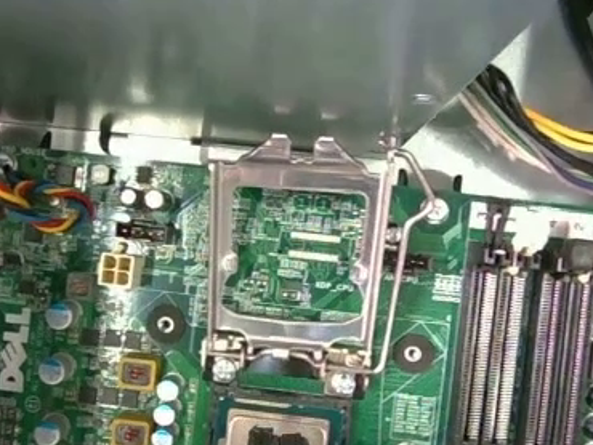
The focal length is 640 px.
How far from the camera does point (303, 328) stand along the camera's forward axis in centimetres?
18.7

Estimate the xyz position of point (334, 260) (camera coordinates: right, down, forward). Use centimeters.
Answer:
(1.1, 1.2, 19.2)

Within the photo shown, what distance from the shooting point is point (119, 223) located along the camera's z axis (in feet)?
0.606

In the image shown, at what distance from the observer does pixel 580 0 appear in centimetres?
20.6

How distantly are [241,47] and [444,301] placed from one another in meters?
0.113

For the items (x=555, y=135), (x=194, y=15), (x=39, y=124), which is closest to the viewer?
(x=194, y=15)

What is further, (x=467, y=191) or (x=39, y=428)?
(x=467, y=191)

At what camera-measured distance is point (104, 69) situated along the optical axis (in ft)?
0.424

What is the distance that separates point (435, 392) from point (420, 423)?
1.0 cm

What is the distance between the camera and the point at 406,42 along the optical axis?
9.8cm

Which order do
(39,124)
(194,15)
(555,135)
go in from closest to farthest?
(194,15), (555,135), (39,124)

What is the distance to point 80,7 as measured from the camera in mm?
95

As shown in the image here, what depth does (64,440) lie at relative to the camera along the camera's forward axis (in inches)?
7.38

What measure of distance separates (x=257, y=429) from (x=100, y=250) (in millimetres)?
72

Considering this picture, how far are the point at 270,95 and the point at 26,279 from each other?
10.4cm

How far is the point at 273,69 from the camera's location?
11.8 centimetres

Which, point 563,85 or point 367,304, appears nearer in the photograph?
point 367,304

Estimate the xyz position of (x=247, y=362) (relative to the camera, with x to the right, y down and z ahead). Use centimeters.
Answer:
(-1.5, 4.2, 18.7)

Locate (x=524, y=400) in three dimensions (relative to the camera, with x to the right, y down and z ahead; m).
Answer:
(0.067, 0.052, 0.187)

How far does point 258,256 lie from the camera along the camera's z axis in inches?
7.56

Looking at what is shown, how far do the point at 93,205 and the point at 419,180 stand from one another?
0.097 m
